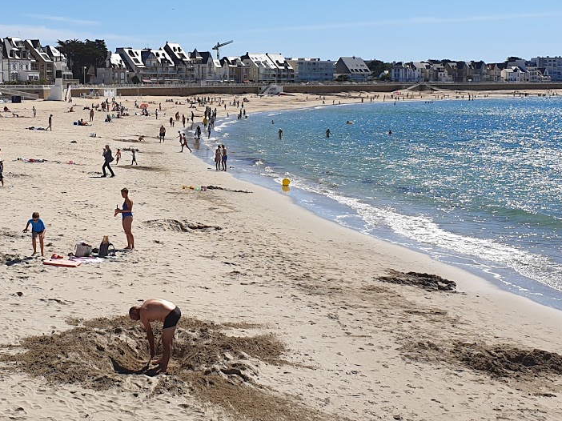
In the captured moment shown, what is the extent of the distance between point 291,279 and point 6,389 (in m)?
7.37

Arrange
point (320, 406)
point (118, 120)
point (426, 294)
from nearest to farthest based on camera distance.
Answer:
point (320, 406) < point (426, 294) < point (118, 120)

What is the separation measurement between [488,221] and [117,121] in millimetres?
46802

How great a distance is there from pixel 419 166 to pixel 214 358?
3239 cm

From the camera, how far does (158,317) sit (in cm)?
934

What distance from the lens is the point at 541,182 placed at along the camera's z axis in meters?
35.3

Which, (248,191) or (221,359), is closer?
(221,359)

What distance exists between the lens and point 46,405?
8105 millimetres

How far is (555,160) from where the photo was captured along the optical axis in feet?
155

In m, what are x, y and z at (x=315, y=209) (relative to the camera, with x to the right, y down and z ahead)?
(1.11, -0.07, 25.52)

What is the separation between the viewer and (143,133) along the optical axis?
54.4 metres

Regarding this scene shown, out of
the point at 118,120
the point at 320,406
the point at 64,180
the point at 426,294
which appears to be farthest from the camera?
the point at 118,120

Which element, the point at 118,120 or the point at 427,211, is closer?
the point at 427,211

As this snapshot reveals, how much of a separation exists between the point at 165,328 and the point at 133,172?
22.3m

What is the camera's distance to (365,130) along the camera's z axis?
7175cm

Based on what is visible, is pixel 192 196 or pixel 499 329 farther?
pixel 192 196

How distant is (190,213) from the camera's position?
21632 millimetres

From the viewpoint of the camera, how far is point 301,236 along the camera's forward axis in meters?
19.9

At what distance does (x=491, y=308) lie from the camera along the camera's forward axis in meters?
14.2

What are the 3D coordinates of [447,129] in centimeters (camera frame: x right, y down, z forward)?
(1643, -824, 7764)

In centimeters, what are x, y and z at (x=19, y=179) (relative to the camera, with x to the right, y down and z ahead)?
(-896, -104, 2516)

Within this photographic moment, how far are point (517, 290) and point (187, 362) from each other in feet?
28.8

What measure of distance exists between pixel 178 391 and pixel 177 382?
200mm
